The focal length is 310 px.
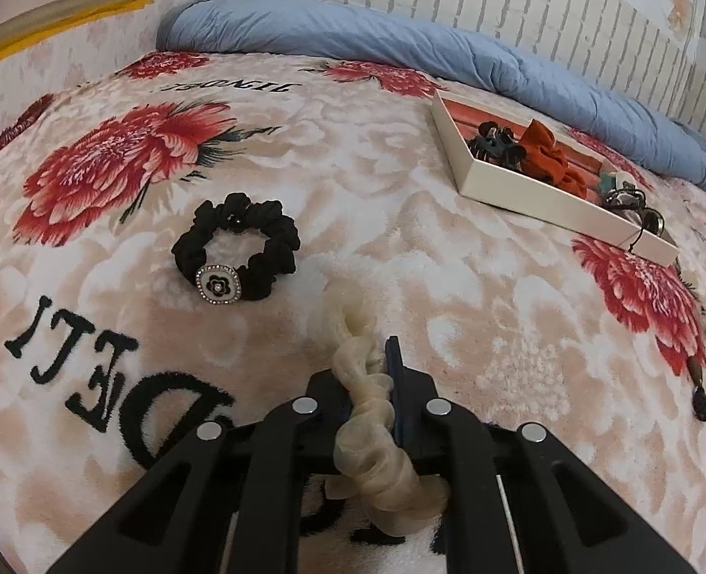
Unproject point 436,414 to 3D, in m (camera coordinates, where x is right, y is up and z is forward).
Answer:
(0.022, -0.034, 0.076)

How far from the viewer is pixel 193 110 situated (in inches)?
11.43

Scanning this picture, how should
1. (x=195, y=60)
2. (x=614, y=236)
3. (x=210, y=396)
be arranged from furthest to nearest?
(x=195, y=60)
(x=614, y=236)
(x=210, y=396)

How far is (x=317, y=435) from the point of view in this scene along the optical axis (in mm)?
75

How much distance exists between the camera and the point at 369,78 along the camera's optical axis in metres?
0.459

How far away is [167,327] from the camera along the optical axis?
0.129m

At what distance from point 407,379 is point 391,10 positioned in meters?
1.224

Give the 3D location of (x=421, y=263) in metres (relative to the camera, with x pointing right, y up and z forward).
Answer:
(0.040, 0.013, 0.176)

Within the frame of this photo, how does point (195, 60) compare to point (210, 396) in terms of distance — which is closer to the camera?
point (210, 396)

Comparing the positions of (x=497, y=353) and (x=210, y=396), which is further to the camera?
(x=497, y=353)

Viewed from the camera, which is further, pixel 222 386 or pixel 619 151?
pixel 619 151

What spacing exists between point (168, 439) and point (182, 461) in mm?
56

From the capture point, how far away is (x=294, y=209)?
0.194m

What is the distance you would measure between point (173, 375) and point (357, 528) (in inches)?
3.80

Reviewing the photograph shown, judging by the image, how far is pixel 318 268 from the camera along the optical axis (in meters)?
0.166

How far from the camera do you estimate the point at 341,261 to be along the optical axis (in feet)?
0.560

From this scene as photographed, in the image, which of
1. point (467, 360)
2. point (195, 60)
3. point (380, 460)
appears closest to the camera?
point (380, 460)

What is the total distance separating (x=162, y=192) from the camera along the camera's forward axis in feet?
0.615

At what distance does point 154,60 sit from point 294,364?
904mm

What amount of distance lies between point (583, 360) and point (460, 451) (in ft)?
0.477

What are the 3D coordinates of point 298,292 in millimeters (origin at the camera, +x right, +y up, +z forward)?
(-27, -3, 155)

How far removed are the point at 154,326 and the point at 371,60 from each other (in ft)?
2.414

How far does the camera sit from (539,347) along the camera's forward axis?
151mm
